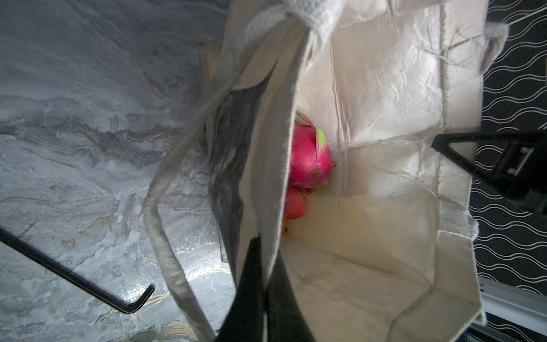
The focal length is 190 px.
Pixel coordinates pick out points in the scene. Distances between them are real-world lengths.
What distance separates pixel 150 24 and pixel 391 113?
0.41m

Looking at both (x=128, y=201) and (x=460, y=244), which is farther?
(x=128, y=201)

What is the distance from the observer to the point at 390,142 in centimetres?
28.3

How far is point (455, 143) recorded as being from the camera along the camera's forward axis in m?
0.22

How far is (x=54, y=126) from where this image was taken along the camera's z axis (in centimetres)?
26.1

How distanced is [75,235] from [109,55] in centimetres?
25.3

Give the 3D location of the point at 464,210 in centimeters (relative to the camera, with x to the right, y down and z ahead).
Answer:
(23.1, 5.5, 22.5)

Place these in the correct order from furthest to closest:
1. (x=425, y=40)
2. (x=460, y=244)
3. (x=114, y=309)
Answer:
(x=114, y=309) → (x=460, y=244) → (x=425, y=40)

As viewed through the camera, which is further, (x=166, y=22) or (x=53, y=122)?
(x=166, y=22)

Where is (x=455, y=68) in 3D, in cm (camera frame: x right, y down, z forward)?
(19.8, -9.1, 20.2)

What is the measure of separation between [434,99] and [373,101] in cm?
6.5

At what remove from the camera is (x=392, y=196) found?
0.28 m

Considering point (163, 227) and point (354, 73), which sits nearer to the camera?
point (354, 73)

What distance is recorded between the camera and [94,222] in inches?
10.77

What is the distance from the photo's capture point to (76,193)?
0.27 m

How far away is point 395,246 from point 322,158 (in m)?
0.15

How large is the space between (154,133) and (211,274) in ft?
0.82

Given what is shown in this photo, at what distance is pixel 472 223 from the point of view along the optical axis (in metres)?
0.22

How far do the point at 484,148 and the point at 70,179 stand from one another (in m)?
0.52

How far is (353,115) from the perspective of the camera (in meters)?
0.29

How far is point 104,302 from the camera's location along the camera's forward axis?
268 mm

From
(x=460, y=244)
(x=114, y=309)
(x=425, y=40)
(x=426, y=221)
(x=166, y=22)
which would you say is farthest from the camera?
(x=166, y=22)

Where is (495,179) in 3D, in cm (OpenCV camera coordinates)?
(23.3, 1.9, 19.7)
